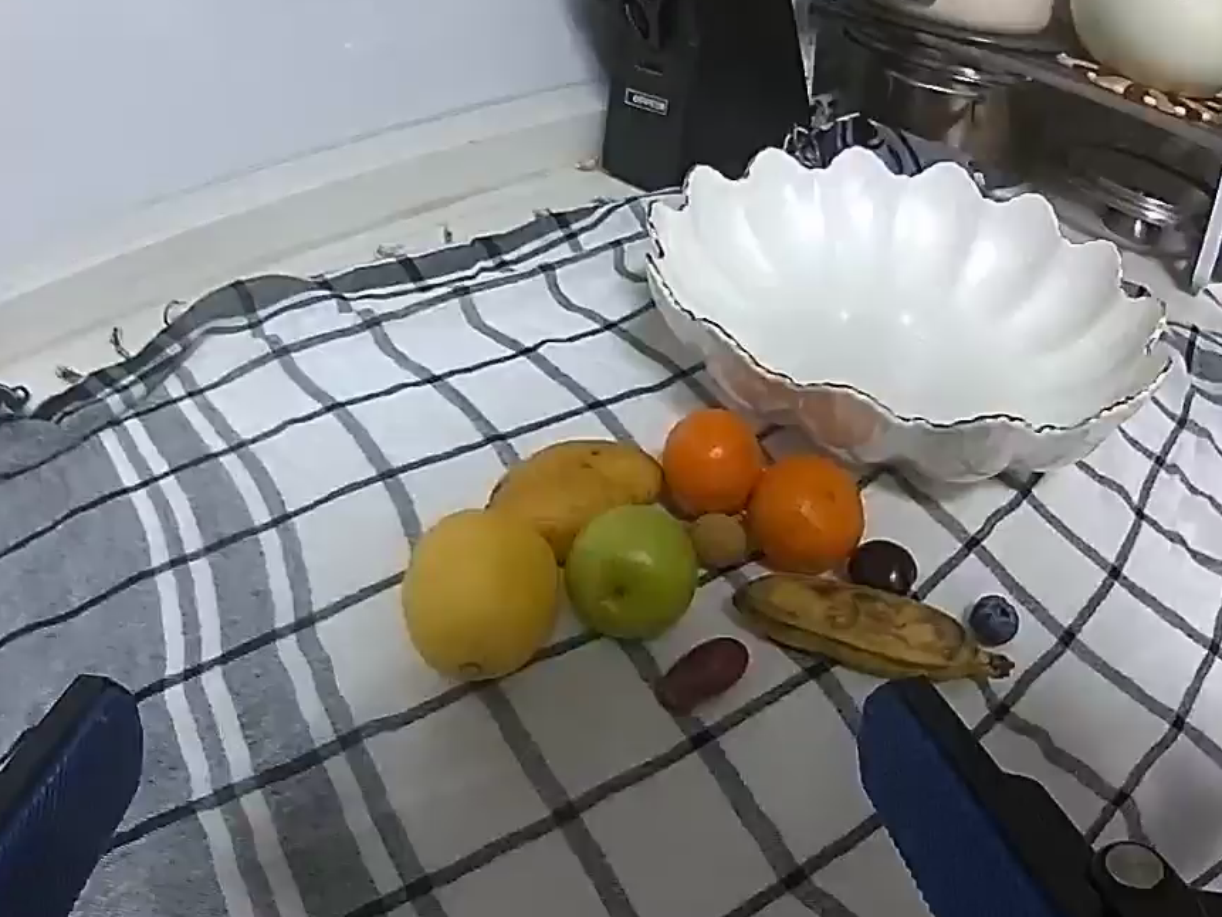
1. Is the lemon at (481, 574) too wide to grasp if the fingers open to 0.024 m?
Yes
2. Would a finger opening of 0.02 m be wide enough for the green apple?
No
